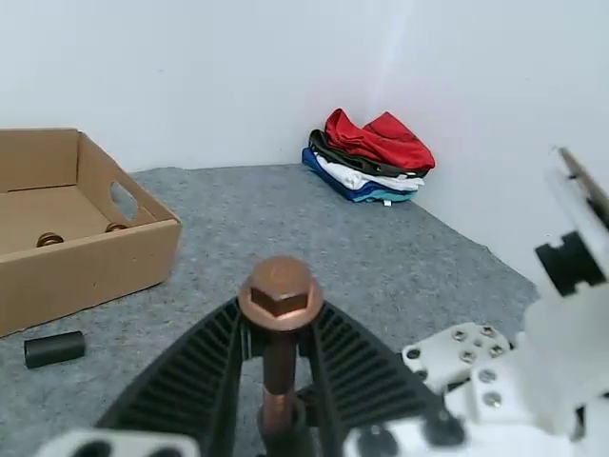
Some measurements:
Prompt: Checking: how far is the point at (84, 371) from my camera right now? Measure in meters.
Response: 0.241 meters

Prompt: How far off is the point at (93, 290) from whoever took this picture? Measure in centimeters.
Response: 27.0 centimeters

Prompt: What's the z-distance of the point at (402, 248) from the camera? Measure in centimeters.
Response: 51.3 centimeters

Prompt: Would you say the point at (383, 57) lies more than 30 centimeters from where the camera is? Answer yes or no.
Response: yes

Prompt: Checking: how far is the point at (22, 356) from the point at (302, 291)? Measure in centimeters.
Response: 20.2 centimeters

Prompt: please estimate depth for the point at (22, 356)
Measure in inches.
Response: 9.1 inches

